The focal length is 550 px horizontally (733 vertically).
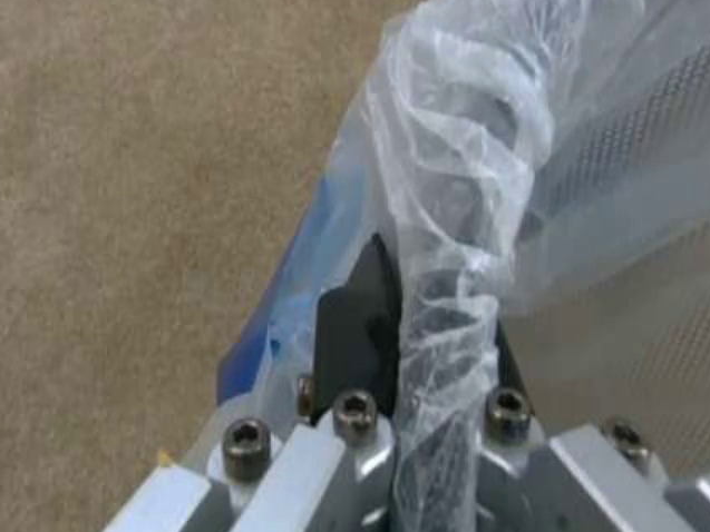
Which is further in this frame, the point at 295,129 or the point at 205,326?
the point at 295,129

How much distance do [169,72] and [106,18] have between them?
0.230 ft

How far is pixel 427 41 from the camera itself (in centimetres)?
13.8

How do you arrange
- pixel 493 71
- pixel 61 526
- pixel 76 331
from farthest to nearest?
1. pixel 76 331
2. pixel 61 526
3. pixel 493 71

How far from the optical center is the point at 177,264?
1.401 feet

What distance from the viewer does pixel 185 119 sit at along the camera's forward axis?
0.47 metres

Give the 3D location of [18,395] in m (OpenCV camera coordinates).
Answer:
(-0.232, 0.067, 0.375)

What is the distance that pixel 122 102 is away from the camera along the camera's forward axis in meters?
0.46

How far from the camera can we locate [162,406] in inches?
15.38

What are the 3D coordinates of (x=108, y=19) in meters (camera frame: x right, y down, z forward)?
(-0.216, -0.163, 0.486)

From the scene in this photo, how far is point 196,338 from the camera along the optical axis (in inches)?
16.18

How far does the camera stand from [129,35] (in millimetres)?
485

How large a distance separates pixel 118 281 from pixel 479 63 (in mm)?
349

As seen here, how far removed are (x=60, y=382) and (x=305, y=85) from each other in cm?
27.4

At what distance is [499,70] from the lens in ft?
0.45

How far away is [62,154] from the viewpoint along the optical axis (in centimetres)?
43.8

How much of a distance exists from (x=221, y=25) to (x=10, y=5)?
17.7 centimetres

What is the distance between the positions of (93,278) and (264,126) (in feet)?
0.56

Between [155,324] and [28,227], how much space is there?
113 mm

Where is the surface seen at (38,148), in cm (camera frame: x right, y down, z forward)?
(-25.0, -7.0, 43.5)

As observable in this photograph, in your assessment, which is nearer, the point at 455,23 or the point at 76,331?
the point at 455,23

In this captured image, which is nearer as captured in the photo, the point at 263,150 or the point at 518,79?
the point at 518,79

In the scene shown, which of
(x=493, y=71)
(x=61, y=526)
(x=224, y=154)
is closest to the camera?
(x=493, y=71)
